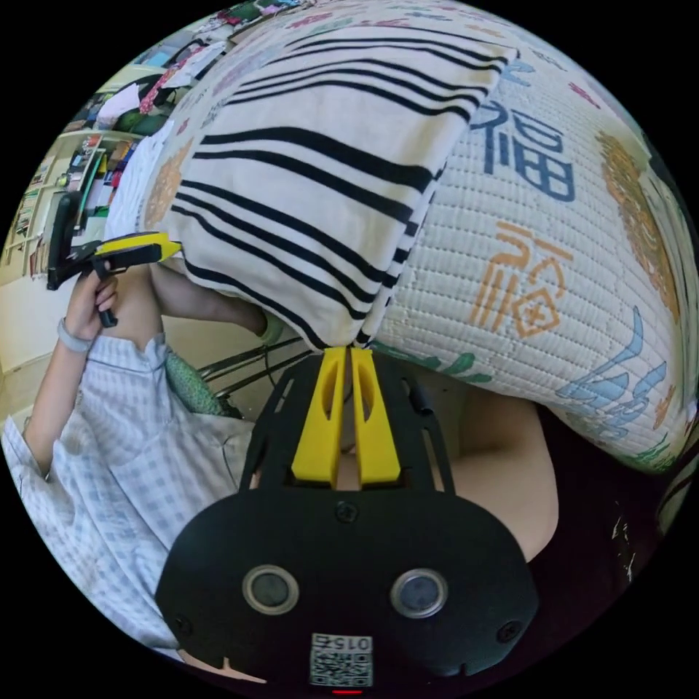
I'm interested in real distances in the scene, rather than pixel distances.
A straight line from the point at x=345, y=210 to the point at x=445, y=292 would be nine centimetres long.
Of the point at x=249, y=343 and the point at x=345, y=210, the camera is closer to the point at x=345, y=210.
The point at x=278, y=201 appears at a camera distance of twelve centimetres.
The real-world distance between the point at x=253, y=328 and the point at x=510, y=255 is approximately seventy centimetres.
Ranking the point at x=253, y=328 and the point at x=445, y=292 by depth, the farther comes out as the point at x=253, y=328.
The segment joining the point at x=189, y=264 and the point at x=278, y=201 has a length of fifteen centimetres.
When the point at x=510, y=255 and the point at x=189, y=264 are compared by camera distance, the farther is the point at x=189, y=264.
